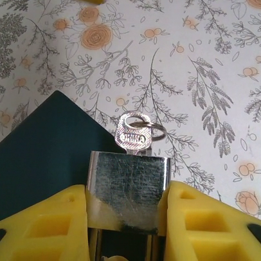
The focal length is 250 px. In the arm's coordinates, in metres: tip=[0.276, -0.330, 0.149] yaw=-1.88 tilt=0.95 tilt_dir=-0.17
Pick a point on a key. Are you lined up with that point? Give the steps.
Key: at (132, 137)
Where the gripper would land if lowered vertically: (125, 198)
Gap right in the picture ≈ 0.005 m
Gap up in the picture ≈ 0.021 m
Picture right, in the arm's axes = (cos(yaw), sin(yaw)) = (cos(-1.88), sin(-1.88)) = (-0.304, -0.953)
Picture up, in the arm's axes = (-sin(yaw), cos(yaw)) = (0.953, -0.304)
Move = gap right * picture right + gap up * picture up = 0.005 * (-0.304, -0.953) + 0.021 * (0.953, -0.304) = (0.018, -0.011) m
Goal = tip + move = (0.276, -0.330) + (0.018, -0.011) = (0.294, -0.341) m
Distance to move = sqrt(0.018^2 + (-0.011)^2) = 0.021 m
Lined up (within 0.02 m)? 0.021 >= 0.02, so no
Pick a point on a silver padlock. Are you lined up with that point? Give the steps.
Silver padlock: at (128, 185)
Where the gripper would land if lowered vertically: (125, 198)
Gap right in the picture ≈ 0.003 m
Gap up in the picture ≈ 0.003 m
Picture right, in the arm's axes = (cos(yaw), sin(yaw)) = (cos(-1.88), sin(-1.88)) = (-0.304, -0.953)
Picture up, in the arm's axes = (-sin(yaw), cos(yaw)) = (0.953, -0.304)
Move = gap right * picture right + gap up * picture up = 0.003 * (-0.304, -0.953) + 0.003 * (0.953, -0.304) = (0.002, -0.004) m
Goal = tip + move = (0.276, -0.330) + (0.002, -0.004) = (0.278, -0.334) m
Distance to move = sqrt(0.002^2 + (-0.004)^2) = 0.004 m
Lined up (within 0.02 m)? 0.004 < 0.02, so yes
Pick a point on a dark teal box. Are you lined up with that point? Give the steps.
Dark teal box: at (22, 168)
Where the gripper would land if lowered vertically: (125, 198)
Gap right in the picture ≈ -0.047 m
Gap up in the picture ≈ 0.015 m
Picture right, in the arm's axes = (cos(yaw), sin(yaw)) = (cos(-1.88), sin(-1.88)) = (-0.304, -0.953)
Picture up, in the arm's axes = (-sin(yaw), cos(yaw)) = (0.953, -0.304)
Move = gap right * picture right + gap up * picture up = -0.047 * (-0.304, -0.953) + 0.015 * (0.953, -0.304) = (0.029, 0.040) m
Goal = tip + move = (0.276, -0.330) + (0.029, 0.040) = (0.305, -0.290) m
Distance to move = sqrt(0.029^2 + 0.040^2) = 0.049 m
Lined up (within 0.02 m)? 0.049 >= 0.02, so no
